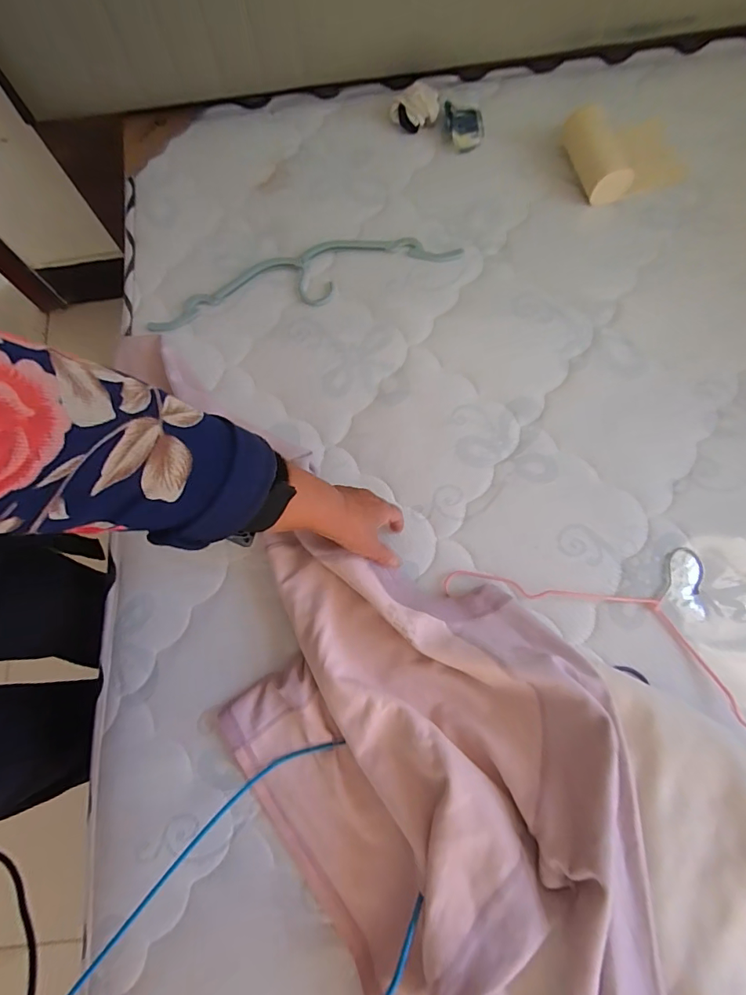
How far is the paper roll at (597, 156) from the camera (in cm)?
62.9
